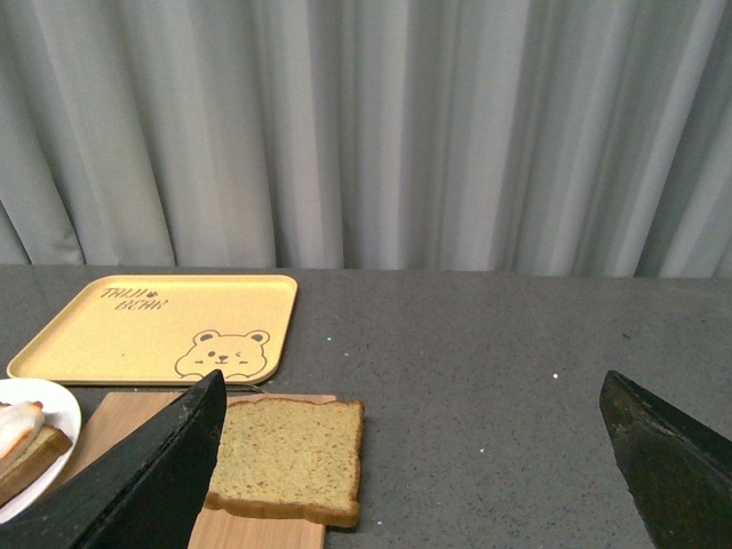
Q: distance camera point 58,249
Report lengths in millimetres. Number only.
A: 727
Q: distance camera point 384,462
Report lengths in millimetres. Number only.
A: 418
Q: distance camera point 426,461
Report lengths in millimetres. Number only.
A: 418
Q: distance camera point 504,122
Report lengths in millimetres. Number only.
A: 619
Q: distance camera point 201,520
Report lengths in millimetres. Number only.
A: 357
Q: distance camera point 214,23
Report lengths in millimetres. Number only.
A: 554
